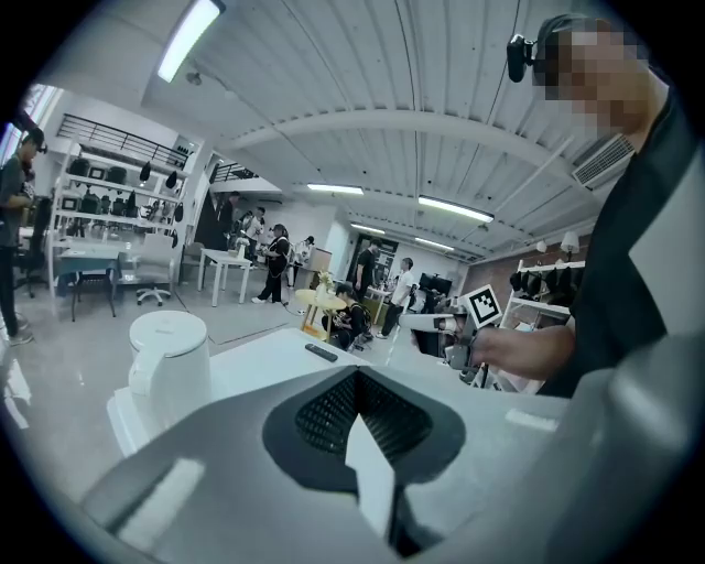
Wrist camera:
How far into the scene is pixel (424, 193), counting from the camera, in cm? ~277.9 centimeters.
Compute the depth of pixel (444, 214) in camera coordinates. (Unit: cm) ~322.5 centimeters.
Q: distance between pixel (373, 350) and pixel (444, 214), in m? ~3.153 meters.
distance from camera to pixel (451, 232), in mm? ~4111 millimeters.
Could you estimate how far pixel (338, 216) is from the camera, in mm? ~4594 millimeters.
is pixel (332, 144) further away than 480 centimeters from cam No.
